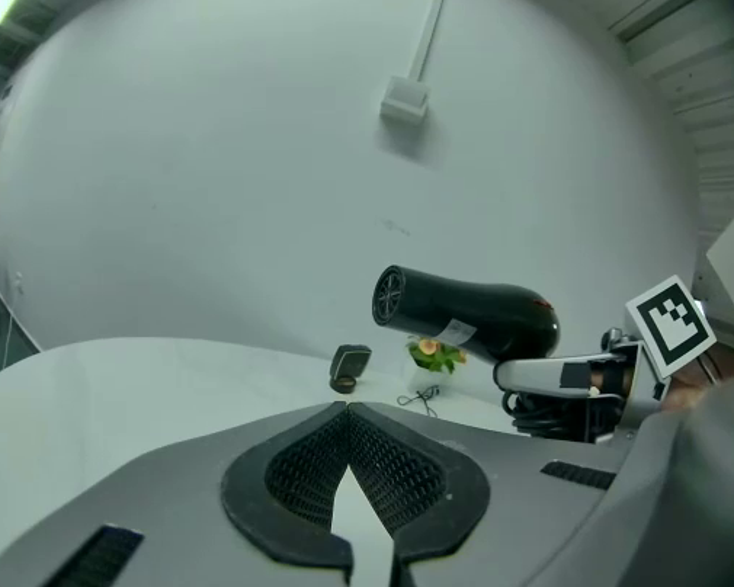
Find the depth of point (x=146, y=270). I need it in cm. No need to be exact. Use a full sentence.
Seen from the camera, point (x=146, y=270) lies at a depth of 40cm.
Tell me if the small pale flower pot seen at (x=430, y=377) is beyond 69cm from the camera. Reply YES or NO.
NO
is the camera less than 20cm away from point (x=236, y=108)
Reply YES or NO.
NO
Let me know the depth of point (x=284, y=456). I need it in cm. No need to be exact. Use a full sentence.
The z-distance from the camera to point (x=284, y=456) is 6cm.
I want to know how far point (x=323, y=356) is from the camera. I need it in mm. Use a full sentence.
The distance between the lens and point (x=323, y=356) is 473mm.
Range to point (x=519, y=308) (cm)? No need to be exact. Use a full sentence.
The depth of point (x=519, y=308) is 18cm.
